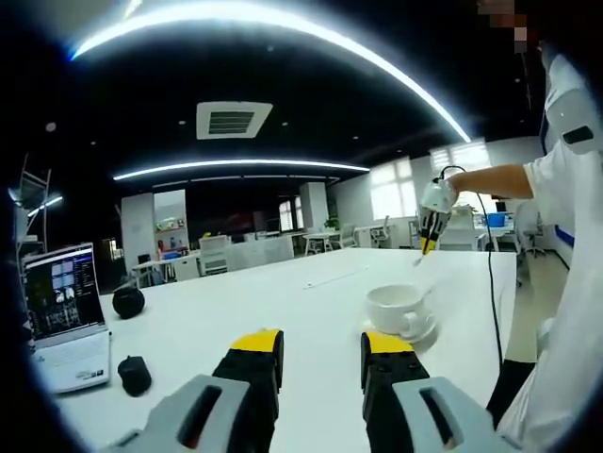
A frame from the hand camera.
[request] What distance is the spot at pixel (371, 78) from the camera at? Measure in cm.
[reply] 172.4cm or so.
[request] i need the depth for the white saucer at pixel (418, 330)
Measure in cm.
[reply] The depth is 24.3cm.
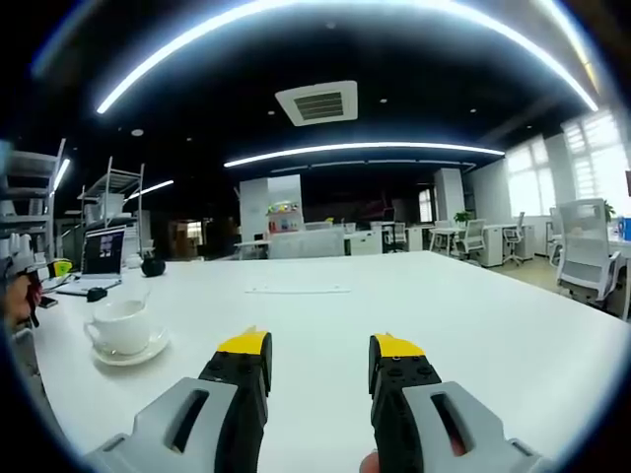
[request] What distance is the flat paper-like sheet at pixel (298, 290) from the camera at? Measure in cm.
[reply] 56.3cm or so.
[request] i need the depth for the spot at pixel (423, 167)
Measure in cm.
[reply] The depth is 500.4cm.
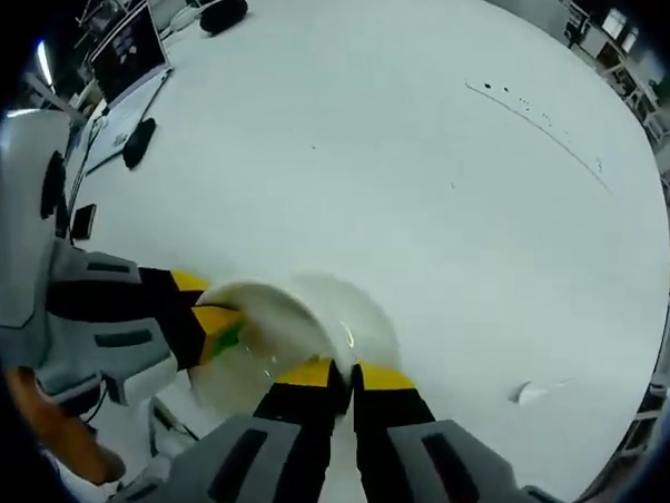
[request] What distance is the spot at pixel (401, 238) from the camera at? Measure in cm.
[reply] 20.4cm or so.
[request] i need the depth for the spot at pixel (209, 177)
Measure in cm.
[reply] The depth is 24.9cm.
